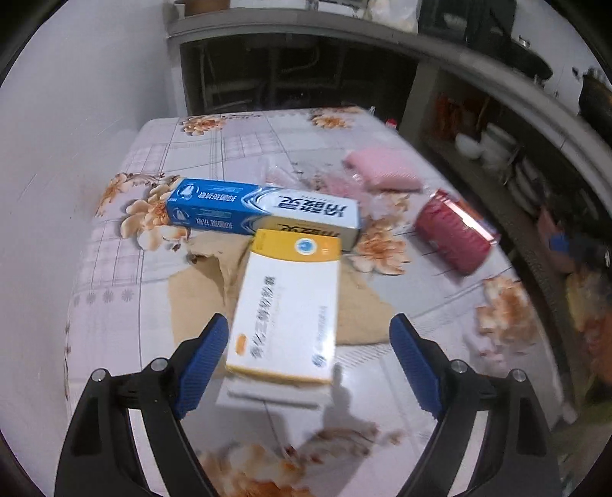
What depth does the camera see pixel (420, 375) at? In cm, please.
approx. 7.4 cm

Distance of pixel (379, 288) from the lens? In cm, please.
approx. 21.8 cm

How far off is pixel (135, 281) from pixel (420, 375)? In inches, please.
approx. 9.6 in

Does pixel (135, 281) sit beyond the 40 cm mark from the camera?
no

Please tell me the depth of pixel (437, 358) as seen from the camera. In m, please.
approx. 0.073 m

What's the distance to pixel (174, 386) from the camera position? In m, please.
approx. 0.061 m

